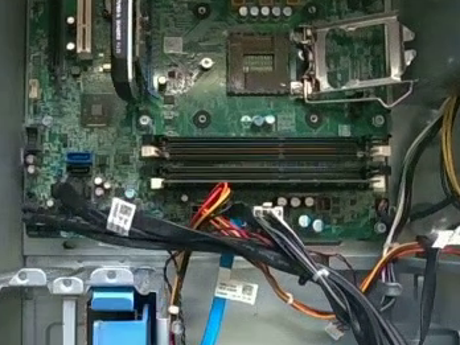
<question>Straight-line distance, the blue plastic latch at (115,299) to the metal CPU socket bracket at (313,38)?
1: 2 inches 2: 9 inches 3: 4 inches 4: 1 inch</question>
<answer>2</answer>
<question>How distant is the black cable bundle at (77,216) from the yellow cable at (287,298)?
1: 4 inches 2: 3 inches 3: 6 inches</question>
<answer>3</answer>
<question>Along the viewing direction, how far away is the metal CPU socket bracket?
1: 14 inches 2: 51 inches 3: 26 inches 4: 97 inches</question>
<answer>1</answer>
